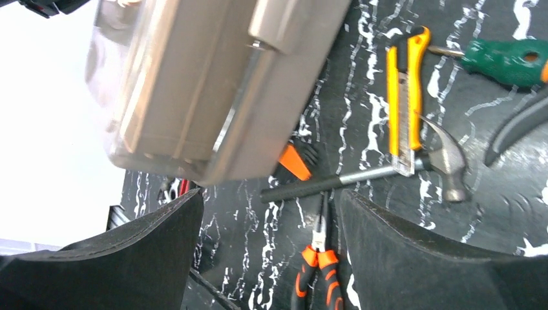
Right now, the screwdriver at (512, 61) is 213 millimeters from the gripper tips.
The left/right displacement of the toolbox at (204, 66) relative to the tool tip is 55 millimeters left.
Depth-wise, along the approach, the toolbox at (204, 66) lies in front of the fingers by 149 millimeters.
